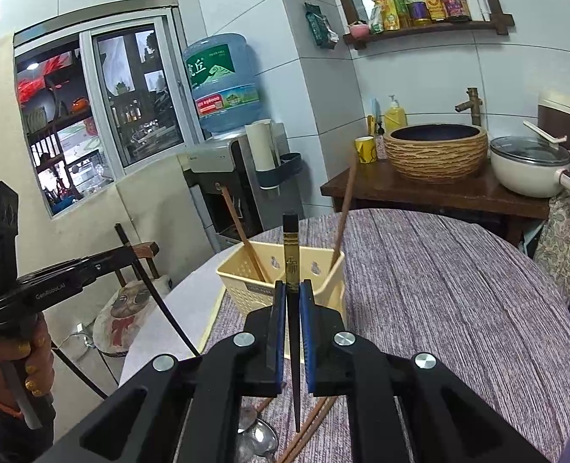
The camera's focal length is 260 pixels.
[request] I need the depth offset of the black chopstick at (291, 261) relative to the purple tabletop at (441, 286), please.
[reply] -10.2 inches
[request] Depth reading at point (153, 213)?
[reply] 39.1 inches
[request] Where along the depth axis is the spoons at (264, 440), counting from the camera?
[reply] 9.0 inches
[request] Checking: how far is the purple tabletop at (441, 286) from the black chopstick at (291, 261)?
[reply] 14.7 inches
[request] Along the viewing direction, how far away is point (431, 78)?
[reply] 32.7 inches
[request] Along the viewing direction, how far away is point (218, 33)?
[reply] 36.9 inches
